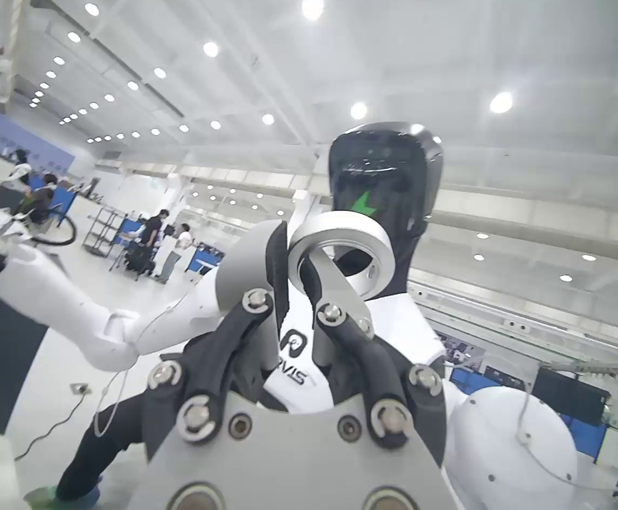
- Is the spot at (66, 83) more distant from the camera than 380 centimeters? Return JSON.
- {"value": true}
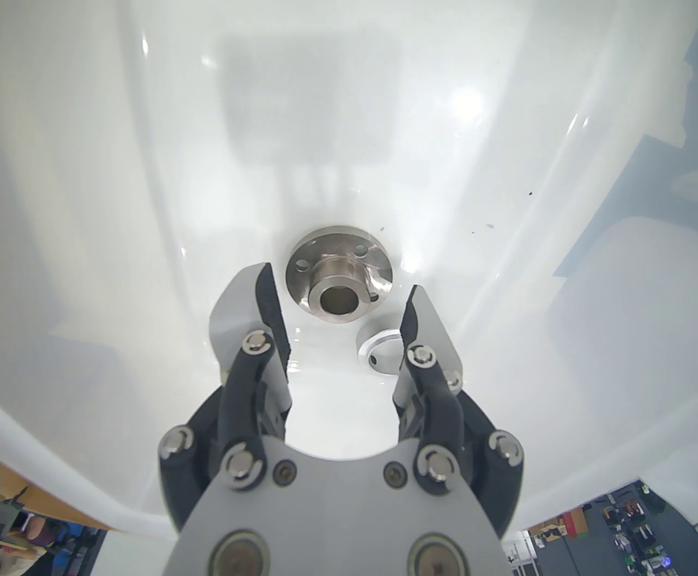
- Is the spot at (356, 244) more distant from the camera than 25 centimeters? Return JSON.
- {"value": false}
